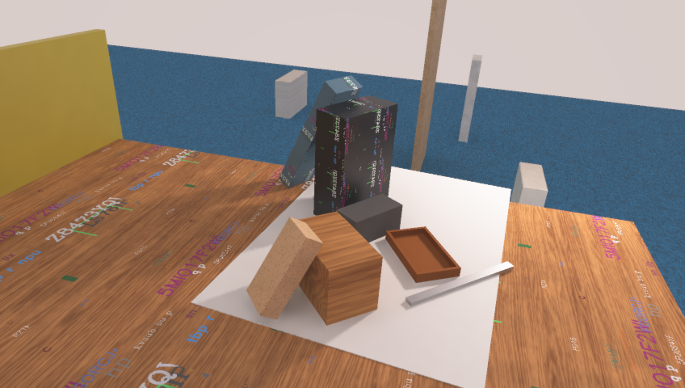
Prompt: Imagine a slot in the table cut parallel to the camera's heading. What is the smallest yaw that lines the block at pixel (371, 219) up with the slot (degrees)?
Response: 49 deg.

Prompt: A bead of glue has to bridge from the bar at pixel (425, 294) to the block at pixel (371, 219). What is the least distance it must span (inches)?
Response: 5.2 inches.

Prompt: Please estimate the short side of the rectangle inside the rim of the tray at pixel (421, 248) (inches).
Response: 2.3 inches.

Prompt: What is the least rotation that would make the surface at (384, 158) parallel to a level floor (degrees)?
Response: 90 deg.

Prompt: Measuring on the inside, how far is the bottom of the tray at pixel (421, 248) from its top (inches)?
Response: 0.4 inches.

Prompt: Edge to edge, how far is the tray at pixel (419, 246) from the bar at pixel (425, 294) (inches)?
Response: 0.3 inches.

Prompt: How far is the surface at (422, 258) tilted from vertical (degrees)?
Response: 90 deg.

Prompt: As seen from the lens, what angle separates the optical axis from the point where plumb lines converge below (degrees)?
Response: 63 deg.

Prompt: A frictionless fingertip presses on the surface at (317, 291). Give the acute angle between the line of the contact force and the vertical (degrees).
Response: 90 deg.

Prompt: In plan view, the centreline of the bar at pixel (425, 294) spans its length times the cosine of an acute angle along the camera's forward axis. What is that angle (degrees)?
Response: 59 deg.

